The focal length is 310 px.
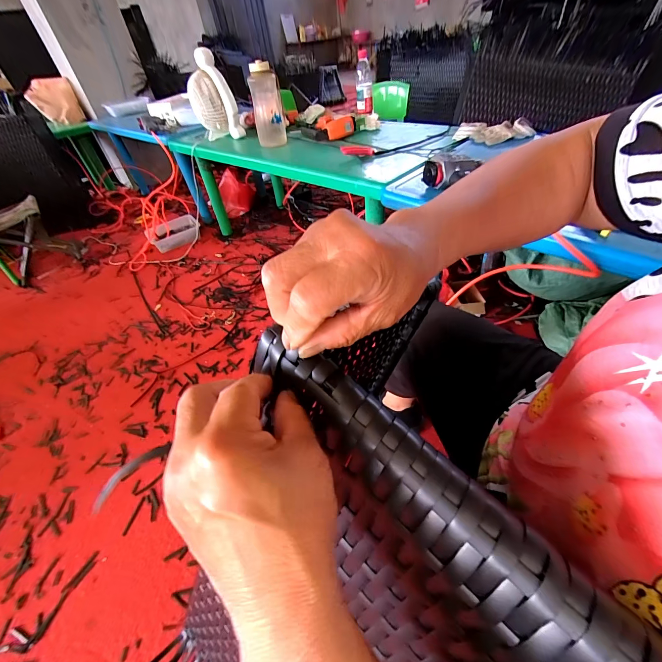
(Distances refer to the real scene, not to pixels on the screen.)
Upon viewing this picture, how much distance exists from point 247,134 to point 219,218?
0.490 metres

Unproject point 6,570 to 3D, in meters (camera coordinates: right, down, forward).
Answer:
(-0.736, 0.544, 0.710)

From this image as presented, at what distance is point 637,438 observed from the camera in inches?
6.54

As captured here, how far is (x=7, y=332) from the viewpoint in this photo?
4.563ft

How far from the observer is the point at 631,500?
151 millimetres

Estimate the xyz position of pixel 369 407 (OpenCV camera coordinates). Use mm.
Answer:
(21, 41, 167)

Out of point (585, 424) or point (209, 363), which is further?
point (209, 363)

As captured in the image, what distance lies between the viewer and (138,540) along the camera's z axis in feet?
2.393

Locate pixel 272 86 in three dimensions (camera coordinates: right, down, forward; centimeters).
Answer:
(-21.7, -90.8, 116.3)

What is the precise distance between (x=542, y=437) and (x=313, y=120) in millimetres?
1572

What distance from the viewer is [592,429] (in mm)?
192

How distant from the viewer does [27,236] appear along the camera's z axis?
170.6cm

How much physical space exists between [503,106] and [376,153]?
2.754ft

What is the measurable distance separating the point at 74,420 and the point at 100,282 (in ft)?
3.158

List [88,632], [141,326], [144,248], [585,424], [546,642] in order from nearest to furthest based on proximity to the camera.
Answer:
1. [546,642]
2. [585,424]
3. [88,632]
4. [141,326]
5. [144,248]

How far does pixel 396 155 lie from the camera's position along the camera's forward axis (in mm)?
976

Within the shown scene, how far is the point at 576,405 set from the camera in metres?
0.212

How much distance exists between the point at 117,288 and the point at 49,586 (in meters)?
1.278

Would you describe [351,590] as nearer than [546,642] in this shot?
No

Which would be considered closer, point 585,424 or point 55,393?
point 585,424

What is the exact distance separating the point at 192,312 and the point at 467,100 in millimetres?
1511

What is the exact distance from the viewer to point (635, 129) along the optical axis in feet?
0.699

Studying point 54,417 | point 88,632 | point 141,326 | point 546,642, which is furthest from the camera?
point 141,326
